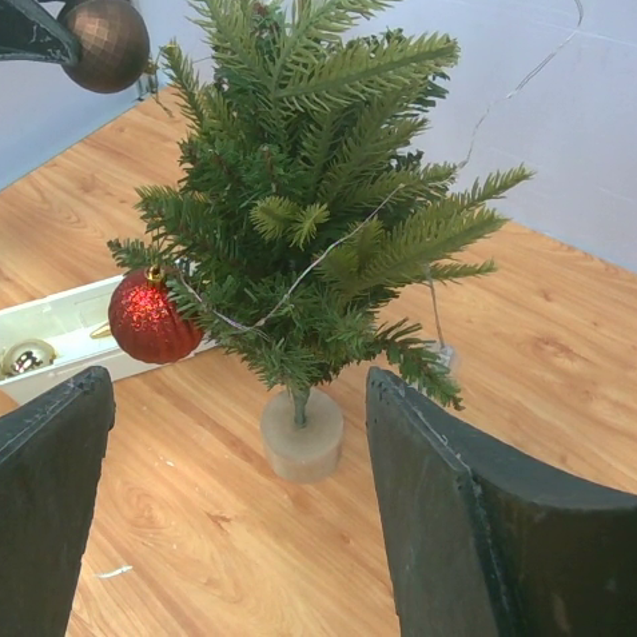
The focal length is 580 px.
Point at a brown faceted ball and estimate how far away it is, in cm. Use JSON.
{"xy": [103, 22], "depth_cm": 27.1}
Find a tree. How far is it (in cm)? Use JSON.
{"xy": [307, 190], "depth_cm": 27.7}
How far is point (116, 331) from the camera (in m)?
0.325
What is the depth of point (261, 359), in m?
0.297
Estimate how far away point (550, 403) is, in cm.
55.0
